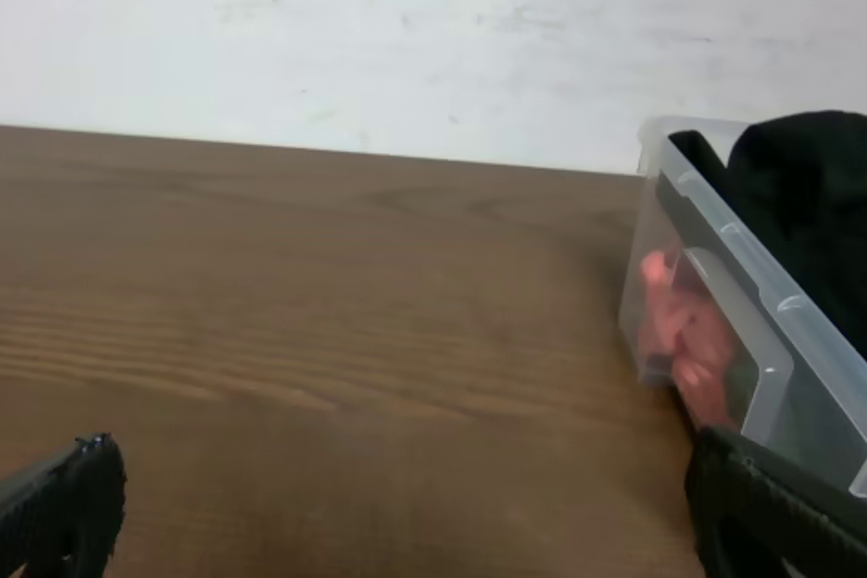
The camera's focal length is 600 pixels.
The lateral shift required before the jaws line up with the container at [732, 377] is 15.6 centimeters to the right.
Compared with the fingertips, the black garment at [847, 185] sits off to the side by 23.9 centimeters to the right.
To reach the pink garment at [685, 331], the hand has to go right.
